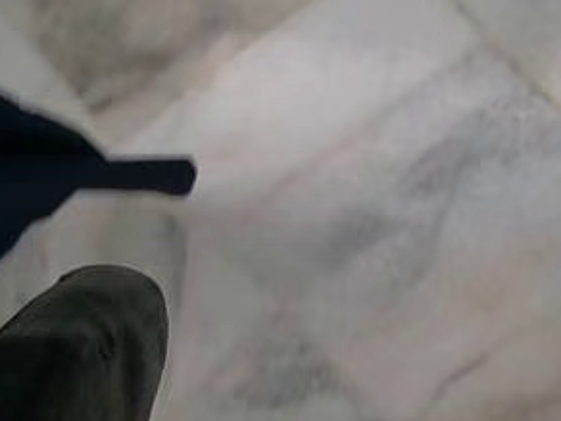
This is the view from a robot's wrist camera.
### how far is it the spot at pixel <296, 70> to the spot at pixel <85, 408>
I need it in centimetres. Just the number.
62.9

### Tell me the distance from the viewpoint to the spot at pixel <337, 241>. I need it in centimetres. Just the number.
67.0

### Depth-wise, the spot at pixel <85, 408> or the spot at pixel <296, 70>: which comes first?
spot at pixel <85, 408>

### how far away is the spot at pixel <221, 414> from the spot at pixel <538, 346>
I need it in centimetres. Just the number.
28.6

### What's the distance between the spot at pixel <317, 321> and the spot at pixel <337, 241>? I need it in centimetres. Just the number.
7.2

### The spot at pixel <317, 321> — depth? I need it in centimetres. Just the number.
67.5

